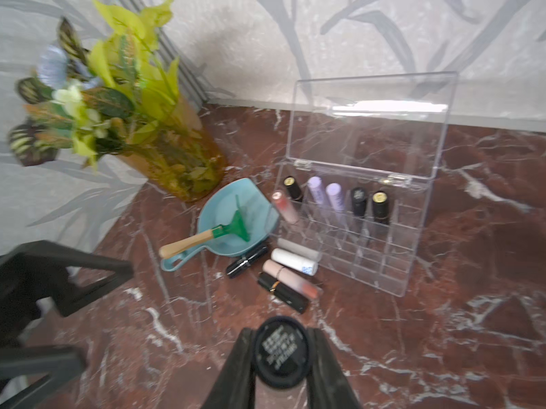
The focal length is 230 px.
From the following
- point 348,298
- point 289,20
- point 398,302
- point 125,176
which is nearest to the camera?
point 398,302

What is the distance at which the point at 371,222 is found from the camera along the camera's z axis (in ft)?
0.916

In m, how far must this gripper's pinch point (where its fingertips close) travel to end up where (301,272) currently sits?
0.250

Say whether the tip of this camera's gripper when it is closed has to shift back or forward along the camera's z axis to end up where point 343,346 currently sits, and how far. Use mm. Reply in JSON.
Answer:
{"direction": "forward", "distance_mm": 181}

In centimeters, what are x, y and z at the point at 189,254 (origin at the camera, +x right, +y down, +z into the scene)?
(-14.1, 7.9, 39.5)

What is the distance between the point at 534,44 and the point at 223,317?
1.724 feet

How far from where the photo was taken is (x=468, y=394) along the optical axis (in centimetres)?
21.7

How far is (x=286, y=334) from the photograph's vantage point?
77 mm

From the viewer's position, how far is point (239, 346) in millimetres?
80

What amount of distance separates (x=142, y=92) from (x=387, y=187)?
1.278ft

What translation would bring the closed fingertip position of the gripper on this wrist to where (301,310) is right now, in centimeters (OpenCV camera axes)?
(3.4, 7.8, 20.6)

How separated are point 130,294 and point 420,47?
0.634 metres

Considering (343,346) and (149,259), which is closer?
(343,346)

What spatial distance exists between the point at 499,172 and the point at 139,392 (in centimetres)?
58.8

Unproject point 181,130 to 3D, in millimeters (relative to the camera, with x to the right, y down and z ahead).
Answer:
(-174, -131, 446)

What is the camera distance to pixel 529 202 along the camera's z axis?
0.267 m

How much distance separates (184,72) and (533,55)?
71.8 centimetres

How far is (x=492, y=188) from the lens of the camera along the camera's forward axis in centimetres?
28.9

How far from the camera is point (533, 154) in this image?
11.32 inches

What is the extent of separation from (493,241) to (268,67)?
49.3 cm

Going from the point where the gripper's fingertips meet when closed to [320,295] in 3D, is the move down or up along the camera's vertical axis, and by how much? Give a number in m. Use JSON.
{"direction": "down", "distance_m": 0.064}

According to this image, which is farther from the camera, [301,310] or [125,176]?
[125,176]

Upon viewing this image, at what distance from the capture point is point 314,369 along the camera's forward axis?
0.236ft

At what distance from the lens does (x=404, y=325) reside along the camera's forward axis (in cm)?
26.1

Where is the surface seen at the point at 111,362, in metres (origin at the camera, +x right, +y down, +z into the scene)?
(-0.275, 0.251, 0.399)

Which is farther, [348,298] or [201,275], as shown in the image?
[201,275]

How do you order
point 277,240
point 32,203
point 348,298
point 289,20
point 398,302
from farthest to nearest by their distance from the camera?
point 32,203 > point 289,20 > point 277,240 > point 348,298 > point 398,302
